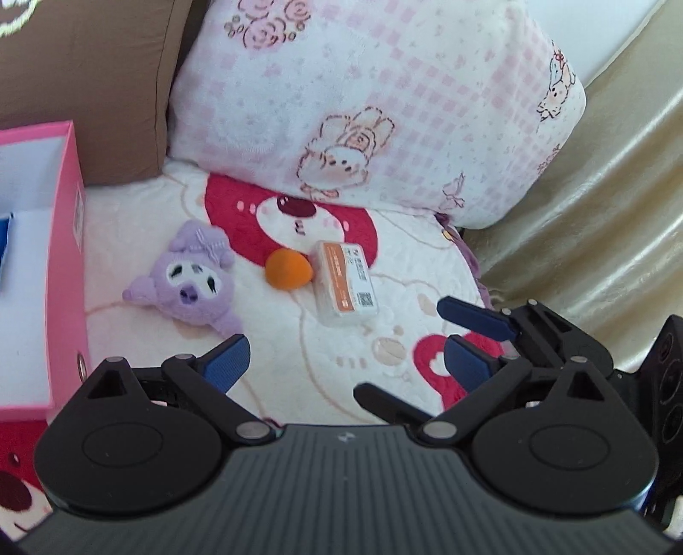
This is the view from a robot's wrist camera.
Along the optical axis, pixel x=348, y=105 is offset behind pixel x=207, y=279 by 53 mm.
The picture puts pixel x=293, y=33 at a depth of 226 mm.
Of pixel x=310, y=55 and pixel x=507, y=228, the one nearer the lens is pixel x=310, y=55.
